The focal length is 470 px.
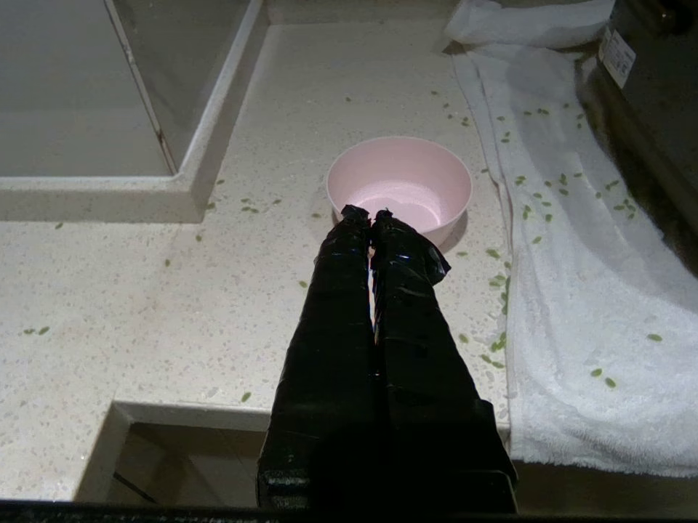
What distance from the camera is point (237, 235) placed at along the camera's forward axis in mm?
371

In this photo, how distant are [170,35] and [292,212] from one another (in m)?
0.156

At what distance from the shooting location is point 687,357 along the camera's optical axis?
31.7 centimetres

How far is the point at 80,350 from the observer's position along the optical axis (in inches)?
12.41

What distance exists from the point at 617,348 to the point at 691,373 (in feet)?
0.141

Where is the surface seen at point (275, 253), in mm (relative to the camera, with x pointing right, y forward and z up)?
(-57, 362, 6)

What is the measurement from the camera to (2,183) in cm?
34.0

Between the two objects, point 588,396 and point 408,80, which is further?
point 408,80

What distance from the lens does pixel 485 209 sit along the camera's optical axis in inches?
15.69

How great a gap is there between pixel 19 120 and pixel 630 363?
429 mm

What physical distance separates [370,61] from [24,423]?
47.2 centimetres

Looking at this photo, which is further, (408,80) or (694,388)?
(408,80)

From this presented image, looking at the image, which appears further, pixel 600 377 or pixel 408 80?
pixel 408 80

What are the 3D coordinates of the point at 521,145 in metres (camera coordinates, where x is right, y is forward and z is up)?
(0.156, 0.445, 0.106)

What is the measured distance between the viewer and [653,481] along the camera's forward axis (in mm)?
295

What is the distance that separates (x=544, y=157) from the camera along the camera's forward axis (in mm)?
434

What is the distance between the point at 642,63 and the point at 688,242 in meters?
0.139

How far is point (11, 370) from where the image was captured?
0.308m

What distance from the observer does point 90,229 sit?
14.54 inches

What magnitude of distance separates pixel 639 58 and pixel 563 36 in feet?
0.600

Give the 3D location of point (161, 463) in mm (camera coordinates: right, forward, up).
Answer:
(-142, 347, -153)
